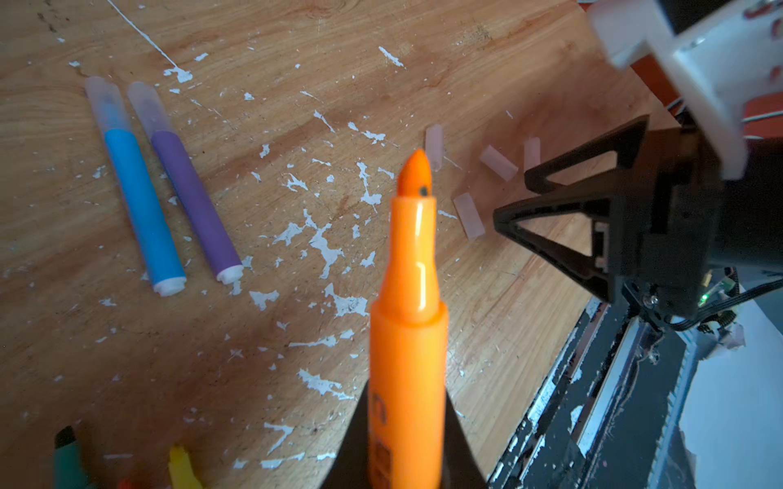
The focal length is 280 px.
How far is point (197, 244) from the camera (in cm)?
17.3
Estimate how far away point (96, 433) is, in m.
0.136
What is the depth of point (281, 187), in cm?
19.9
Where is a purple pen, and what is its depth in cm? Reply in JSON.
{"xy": [145, 100], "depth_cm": 17.5}
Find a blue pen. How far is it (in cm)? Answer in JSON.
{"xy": [153, 235], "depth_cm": 15.5}
